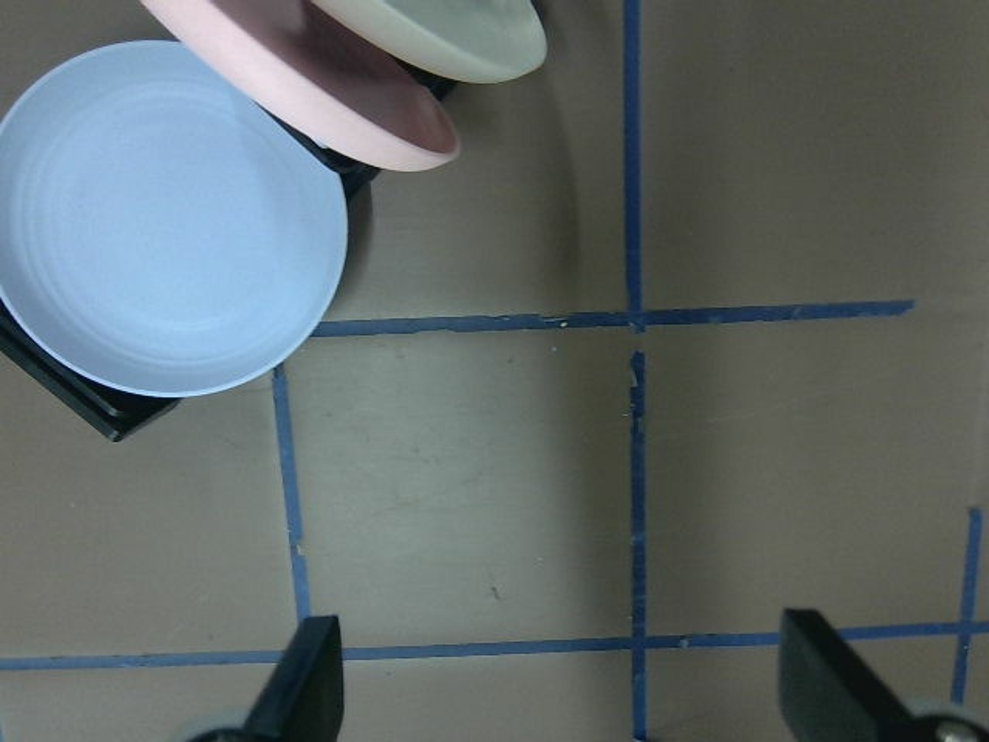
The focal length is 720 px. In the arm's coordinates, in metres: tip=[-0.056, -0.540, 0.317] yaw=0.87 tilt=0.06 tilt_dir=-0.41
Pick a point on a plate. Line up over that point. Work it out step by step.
Plate: at (173, 231)
Where the gripper would land: (512, 378)
Error right in the picture ≈ -0.206 m
Error up in the picture ≈ 0.102 m
Picture right, in the arm's axes = (cos(yaw), sin(yaw)) = (cos(0.87), sin(0.87)) = (0.645, 0.764)
Picture up, in the arm's axes = (-sin(yaw), cos(yaw)) = (-0.764, 0.645)
Move = error right * picture right + error up * picture up = -0.206 * (0.645, 0.764) + 0.102 * (-0.764, 0.645) = (-0.211, -0.092) m
Target = tip + move = (-0.056, -0.540) + (-0.211, -0.092) = (-0.267, -0.632) m
Length of the move = sqrt((-0.211)^2 + (-0.092)^2) = 0.230 m
Lined up before the move (within 0.02 m)? 0.230 >= 0.02, so no
